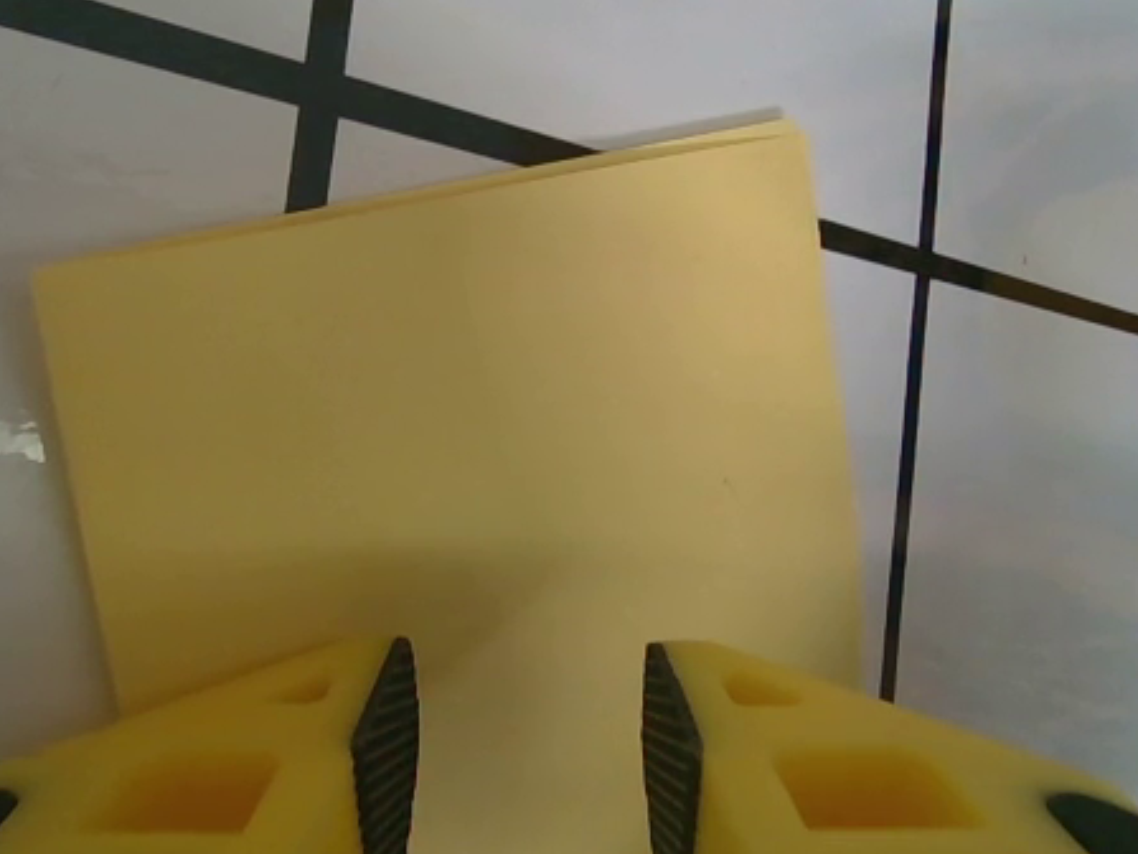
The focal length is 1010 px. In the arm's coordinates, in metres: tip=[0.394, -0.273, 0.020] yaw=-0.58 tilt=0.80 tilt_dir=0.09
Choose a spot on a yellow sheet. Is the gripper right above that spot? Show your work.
Yellow sheet: pixel (511, 420)
Going straight down, the gripper lands at: (468, 657)
Offset right in the image ≈ 0.006 m
Offset up in the image ≈ 0.024 m
Image right, in the arm's axes = (cos(yaw), sin(yaw)) = (cos(-0.58), sin(-0.58)) = (0.836, -0.548)
Image up, in the arm's axes = (-sin(yaw), cos(yaw)) = (0.548, 0.836)
Move = offset right * image right + offset up * image up = 0.006 * (0.836, -0.548) + 0.024 * (0.548, 0.836) = (0.018, 0.017) m
Target = tip + move = (0.394, -0.273) + (0.018, 0.017) = (0.412, -0.256) m
Distance to move = sqrt(0.018^2 + 0.017^2) = 0.025 m
Lined up (within 0.02 m)? 0.025 >= 0.02, so no
